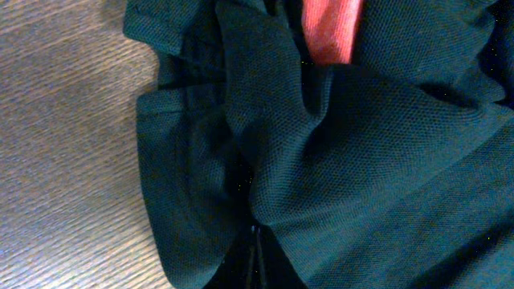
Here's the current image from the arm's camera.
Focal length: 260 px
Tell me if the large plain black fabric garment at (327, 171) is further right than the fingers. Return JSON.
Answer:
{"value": true}
